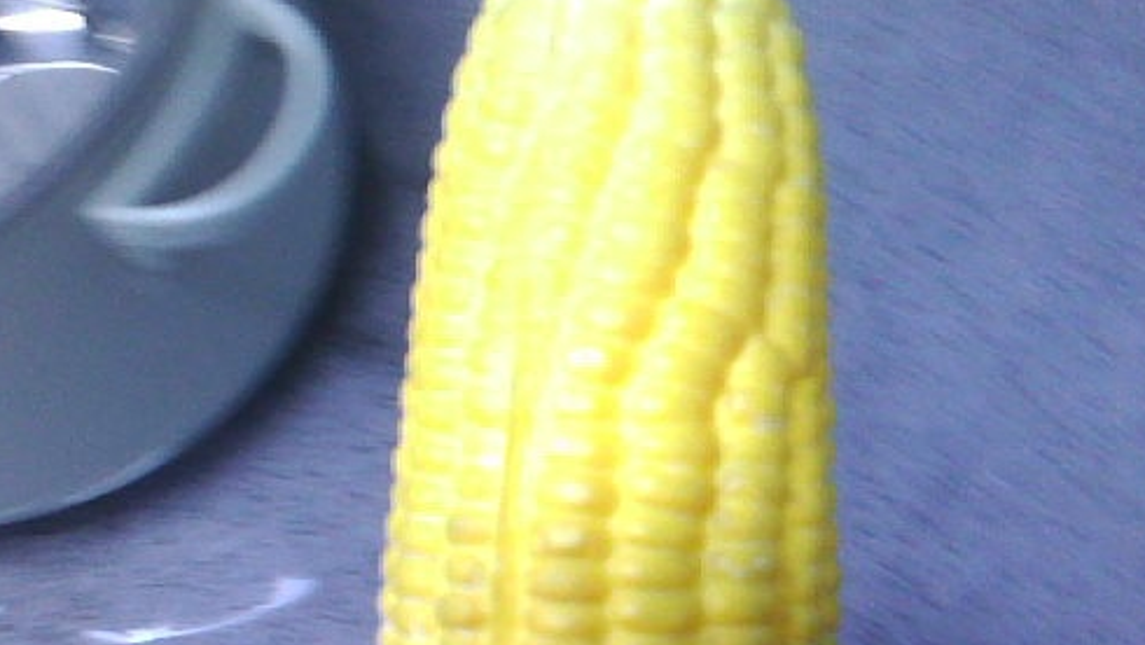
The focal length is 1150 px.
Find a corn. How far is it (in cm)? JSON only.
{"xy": [613, 578], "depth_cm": 9.8}
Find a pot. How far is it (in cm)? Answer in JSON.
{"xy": [89, 157], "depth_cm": 26.2}
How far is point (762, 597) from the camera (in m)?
0.103
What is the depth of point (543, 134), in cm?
10.4
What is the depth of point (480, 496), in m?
0.100
